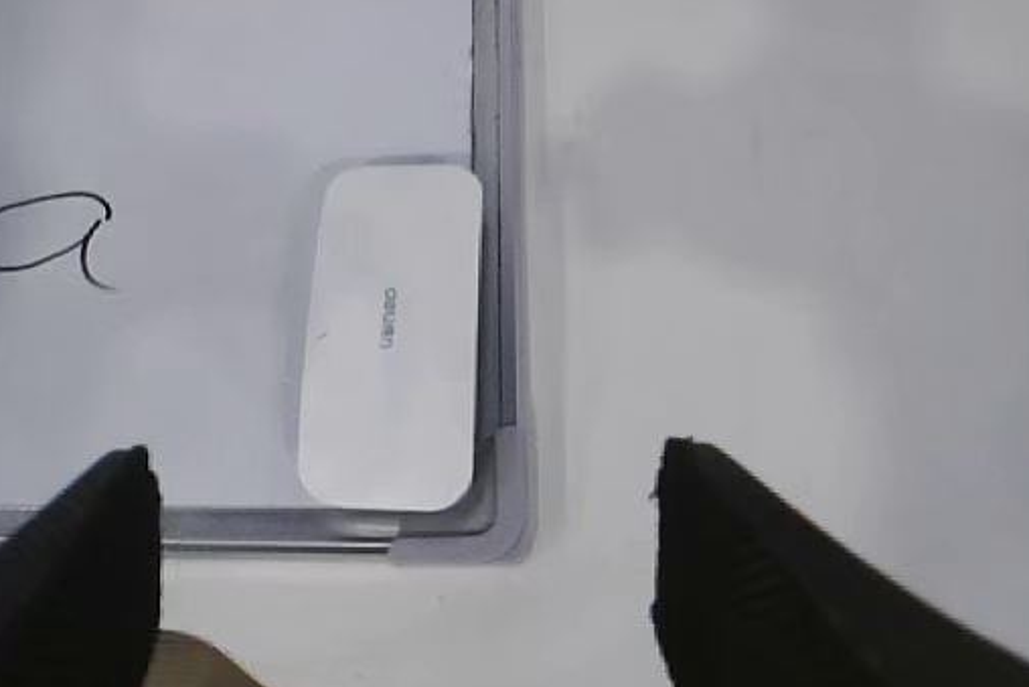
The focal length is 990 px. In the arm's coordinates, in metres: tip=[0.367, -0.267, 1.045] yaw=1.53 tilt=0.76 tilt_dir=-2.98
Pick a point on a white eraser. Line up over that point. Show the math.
White eraser: at (387, 406)
Going straight down, the gripper lands at: (515, 580)
Error right in the picture ≈ -0.039 m
Error up in the picture ≈ 0.056 m
Picture right, in the arm's axes = (cos(yaw), sin(yaw)) = (cos(1.53), sin(1.53)) = (0.041, 0.999)
Picture up, in the arm's axes = (-sin(yaw), cos(yaw)) = (-0.999, 0.041)
Move = error right · picture right + error up · picture up = -0.039 · (0.041, 0.999) + 0.056 · (-0.999, 0.041) = (-0.058, -0.037) m
New position = tip + move = (0.367, -0.267) + (-0.058, -0.037) = (0.309, -0.304) m
Distance to move = √((-0.058)² + (-0.037)²) = 0.069 m
Lined up already (within 0.02 m)? 0.069 ≥ 0.02, so no
